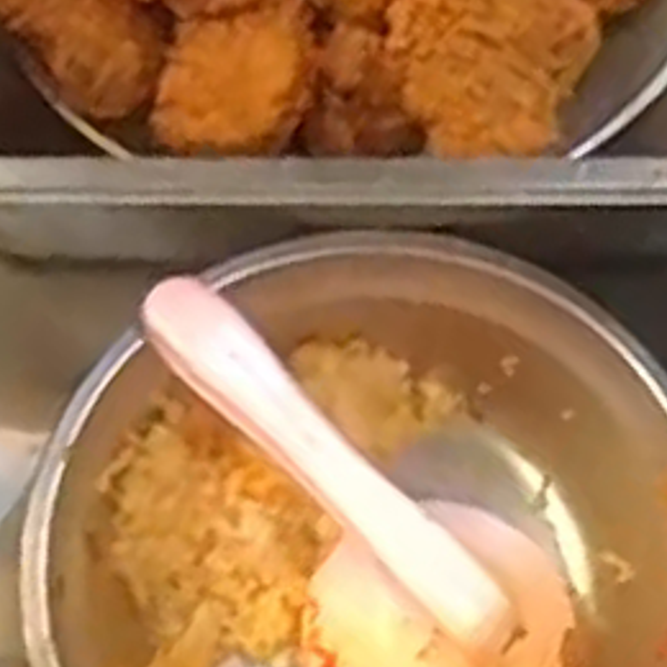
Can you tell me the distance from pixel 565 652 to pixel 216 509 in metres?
0.136

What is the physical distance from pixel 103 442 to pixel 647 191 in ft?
0.684

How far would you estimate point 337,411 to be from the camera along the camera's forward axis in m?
0.585

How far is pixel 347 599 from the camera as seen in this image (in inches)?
21.02

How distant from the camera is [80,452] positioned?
53.8 centimetres

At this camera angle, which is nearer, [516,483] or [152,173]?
[152,173]

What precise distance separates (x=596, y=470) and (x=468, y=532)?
53 millimetres

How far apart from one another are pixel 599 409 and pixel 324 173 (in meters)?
0.150

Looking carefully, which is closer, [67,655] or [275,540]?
[67,655]

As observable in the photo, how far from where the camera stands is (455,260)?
1.831 feet

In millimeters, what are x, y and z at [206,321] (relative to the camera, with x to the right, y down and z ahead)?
(-44, -4, 527)

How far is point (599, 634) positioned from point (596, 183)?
0.577ft

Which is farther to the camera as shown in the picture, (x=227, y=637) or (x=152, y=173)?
(x=227, y=637)

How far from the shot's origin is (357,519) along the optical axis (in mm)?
515

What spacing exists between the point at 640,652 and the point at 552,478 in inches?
3.15

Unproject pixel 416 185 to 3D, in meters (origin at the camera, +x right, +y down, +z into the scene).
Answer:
(0.027, -0.048, 0.492)

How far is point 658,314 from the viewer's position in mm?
763

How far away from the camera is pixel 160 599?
567 millimetres

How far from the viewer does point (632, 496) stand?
55.7 cm

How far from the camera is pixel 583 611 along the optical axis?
0.573 meters

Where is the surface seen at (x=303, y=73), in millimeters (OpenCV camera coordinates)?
(-11, -99, 580)
